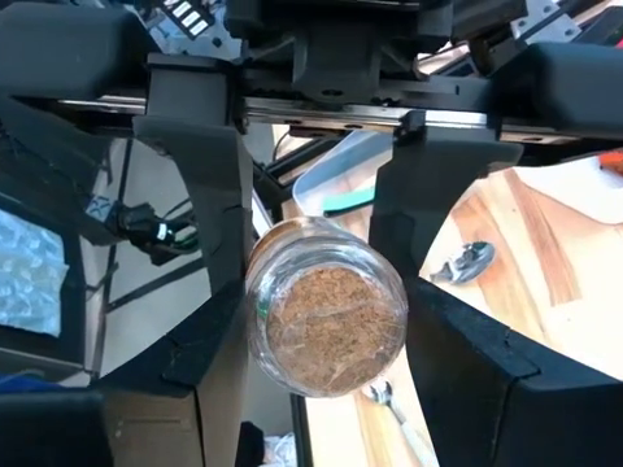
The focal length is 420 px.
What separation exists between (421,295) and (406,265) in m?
0.04

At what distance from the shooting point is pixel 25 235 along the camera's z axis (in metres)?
2.32

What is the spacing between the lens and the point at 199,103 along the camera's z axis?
0.12m

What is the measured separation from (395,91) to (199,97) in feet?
0.19

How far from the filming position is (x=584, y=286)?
406 millimetres

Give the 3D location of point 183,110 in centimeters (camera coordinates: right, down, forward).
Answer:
(-3.5, -3.4, 11.5)

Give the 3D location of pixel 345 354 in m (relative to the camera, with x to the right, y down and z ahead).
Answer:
(0.008, 0.028, 0.099)

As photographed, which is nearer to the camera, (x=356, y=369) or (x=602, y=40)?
(x=356, y=369)

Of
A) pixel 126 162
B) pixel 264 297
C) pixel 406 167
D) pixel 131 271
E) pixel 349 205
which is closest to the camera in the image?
pixel 264 297

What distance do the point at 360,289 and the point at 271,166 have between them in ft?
1.98

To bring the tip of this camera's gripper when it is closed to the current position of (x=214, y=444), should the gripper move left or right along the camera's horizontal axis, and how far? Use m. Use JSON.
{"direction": "left", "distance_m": 0.022}

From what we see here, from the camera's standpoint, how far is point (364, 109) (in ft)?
0.43

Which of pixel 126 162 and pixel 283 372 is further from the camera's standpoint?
pixel 126 162

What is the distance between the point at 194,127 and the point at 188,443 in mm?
79

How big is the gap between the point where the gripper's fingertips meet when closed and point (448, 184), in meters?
0.05

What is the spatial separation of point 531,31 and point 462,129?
49.9cm

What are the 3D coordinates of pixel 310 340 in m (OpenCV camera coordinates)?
(0.000, 0.025, 0.098)

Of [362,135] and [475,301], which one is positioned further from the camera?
[362,135]

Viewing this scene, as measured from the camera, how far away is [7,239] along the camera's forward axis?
2201mm

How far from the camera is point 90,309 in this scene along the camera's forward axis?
2.31 metres

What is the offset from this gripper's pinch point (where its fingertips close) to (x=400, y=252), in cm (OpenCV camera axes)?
(2.2, -1.2, 2.3)

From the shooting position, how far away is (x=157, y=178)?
2.57m

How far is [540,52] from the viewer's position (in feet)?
0.38

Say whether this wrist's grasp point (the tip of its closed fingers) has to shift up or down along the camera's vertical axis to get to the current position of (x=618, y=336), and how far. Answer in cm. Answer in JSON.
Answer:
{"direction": "down", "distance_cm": 7.2}

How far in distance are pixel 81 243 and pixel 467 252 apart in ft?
9.11

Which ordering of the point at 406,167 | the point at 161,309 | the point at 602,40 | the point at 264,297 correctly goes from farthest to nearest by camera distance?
1. the point at 161,309
2. the point at 602,40
3. the point at 406,167
4. the point at 264,297

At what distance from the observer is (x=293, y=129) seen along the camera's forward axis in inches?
5.73
